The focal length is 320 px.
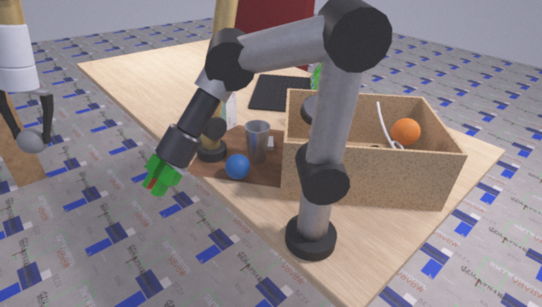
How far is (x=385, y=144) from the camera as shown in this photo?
1.025 m

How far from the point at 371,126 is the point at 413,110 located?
12.8cm

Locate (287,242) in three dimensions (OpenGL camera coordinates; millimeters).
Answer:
(35, -185, -662)

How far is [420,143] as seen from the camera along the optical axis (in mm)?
916

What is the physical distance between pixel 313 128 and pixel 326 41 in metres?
0.149

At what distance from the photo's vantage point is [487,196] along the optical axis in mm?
1889

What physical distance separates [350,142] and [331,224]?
1.320ft

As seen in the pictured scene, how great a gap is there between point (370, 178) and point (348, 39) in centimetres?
41.5

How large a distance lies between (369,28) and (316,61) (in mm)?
94

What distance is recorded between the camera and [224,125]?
87.8 cm

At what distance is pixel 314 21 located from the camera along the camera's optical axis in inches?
17.47

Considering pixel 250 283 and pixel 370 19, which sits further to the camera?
pixel 250 283

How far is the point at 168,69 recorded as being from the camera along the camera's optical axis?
4.947 ft

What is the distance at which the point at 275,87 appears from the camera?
4.429ft

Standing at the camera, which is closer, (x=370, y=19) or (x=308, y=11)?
(x=370, y=19)

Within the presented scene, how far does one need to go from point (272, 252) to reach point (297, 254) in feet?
2.933

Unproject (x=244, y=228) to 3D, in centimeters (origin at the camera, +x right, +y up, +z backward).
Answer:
(-13.5, -38.0, -161.9)

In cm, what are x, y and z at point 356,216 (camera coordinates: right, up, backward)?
(20.4, -15.1, -76.1)

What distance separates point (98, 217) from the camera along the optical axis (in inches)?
64.68

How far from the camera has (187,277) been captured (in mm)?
1378

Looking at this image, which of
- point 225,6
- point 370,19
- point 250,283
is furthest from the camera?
point 250,283

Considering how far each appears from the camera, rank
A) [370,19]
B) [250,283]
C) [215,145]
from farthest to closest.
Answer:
[250,283]
[215,145]
[370,19]
